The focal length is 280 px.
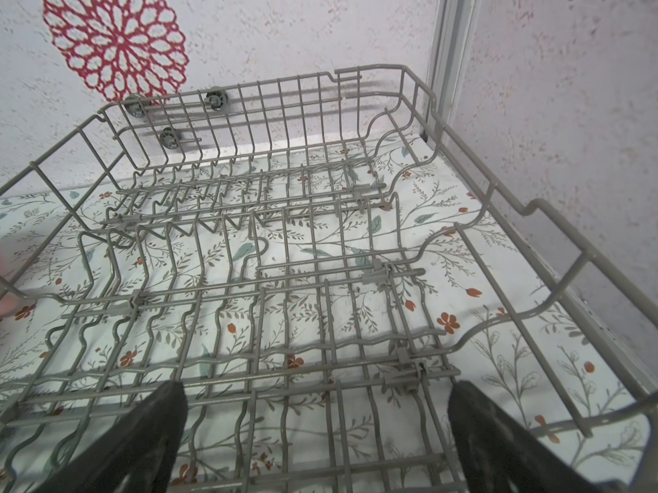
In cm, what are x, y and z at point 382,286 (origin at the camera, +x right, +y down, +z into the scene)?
(4.7, 3.3, 25.1)

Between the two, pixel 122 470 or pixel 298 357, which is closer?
pixel 122 470

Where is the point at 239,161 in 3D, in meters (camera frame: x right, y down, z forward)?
(-0.143, -0.127, 0.431)

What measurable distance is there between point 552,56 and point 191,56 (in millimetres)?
444

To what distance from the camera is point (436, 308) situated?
0.234 metres

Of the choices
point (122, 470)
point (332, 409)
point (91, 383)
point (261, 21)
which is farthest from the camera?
point (261, 21)

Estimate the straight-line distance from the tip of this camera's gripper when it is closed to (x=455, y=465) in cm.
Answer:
12.5

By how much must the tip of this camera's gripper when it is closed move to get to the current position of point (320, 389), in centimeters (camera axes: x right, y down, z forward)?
(-0.1, 4.6, 10.1)

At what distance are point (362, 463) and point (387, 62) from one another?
1.580 feet

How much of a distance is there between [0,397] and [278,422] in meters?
0.222

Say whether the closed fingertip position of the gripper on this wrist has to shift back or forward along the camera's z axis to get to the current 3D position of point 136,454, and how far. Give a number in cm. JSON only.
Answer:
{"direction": "back", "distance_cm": 2.5}

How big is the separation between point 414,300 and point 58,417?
0.279m

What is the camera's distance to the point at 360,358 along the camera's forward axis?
0.690 feet

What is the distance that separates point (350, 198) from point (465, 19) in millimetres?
291

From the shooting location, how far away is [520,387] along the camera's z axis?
7.56 inches

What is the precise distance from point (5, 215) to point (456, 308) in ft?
1.978

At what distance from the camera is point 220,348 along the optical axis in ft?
0.730

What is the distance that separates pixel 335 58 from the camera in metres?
0.419

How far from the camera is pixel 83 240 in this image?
32.9 centimetres

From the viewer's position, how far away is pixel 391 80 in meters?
0.444

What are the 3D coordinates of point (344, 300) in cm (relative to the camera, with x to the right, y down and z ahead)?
(1.3, 4.4, 24.5)

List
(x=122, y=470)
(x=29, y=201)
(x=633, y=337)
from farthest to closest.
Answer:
(x=29, y=201) > (x=633, y=337) > (x=122, y=470)

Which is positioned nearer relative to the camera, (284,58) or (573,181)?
(573,181)

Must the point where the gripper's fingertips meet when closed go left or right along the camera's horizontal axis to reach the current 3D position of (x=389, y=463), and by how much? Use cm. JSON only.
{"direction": "right", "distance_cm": 4.0}

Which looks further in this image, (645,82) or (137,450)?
(645,82)

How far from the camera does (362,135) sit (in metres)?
0.463

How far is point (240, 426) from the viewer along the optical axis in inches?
7.22
